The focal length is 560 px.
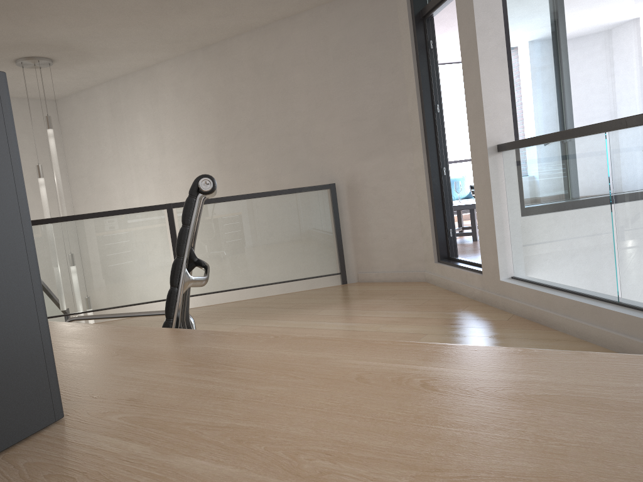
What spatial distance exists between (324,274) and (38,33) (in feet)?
11.4

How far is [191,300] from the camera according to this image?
22.8 feet

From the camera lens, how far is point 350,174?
541 cm

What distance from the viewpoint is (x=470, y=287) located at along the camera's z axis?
4.18m

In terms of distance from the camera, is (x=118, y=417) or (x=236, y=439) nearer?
(x=236, y=439)

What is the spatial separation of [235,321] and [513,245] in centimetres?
218

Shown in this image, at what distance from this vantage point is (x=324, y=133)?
18.1ft

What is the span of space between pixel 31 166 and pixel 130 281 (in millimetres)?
3611

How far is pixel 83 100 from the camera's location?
762 cm

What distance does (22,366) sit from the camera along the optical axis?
1.61ft

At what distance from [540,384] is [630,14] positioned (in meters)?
4.40

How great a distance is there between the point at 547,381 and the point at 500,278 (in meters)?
3.41

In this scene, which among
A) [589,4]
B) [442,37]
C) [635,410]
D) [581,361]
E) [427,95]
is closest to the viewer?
[635,410]

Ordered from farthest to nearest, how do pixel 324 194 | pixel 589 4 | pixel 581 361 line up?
pixel 324 194
pixel 589 4
pixel 581 361

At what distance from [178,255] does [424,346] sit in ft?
1.81

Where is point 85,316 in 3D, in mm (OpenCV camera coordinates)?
(-623, 200, 1472)

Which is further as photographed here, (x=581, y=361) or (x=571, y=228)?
(x=571, y=228)

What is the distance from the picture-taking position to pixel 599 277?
9.43 feet

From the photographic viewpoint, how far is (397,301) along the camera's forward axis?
4410 mm

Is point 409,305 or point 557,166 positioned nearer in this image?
point 557,166

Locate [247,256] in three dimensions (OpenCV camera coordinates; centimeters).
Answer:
(-71, 15, 534)

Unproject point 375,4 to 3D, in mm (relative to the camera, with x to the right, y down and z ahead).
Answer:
(484, -2130, 5018)

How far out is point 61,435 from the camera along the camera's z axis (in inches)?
19.3
